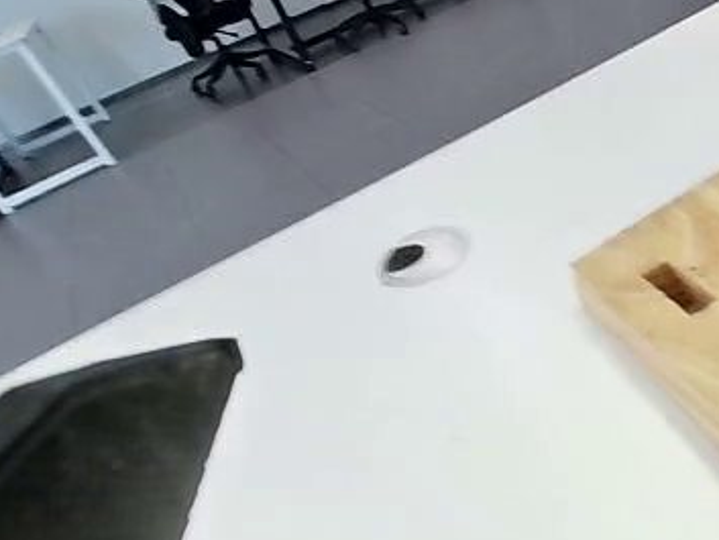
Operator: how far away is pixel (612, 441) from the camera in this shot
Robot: Approximately 22.6 cm.
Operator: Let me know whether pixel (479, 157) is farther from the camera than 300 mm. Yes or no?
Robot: Yes.
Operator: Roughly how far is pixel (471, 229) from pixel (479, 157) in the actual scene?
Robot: Approximately 10.2 cm.
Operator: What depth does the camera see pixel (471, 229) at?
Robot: Approximately 40.9 cm.
